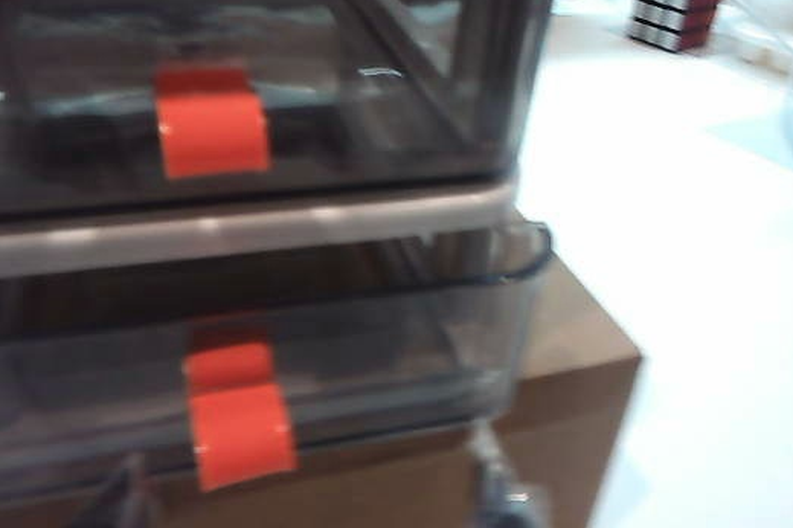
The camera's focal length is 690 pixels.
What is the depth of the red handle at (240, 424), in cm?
13.8
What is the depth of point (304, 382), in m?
0.153
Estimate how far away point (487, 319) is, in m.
0.157
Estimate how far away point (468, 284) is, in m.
0.152
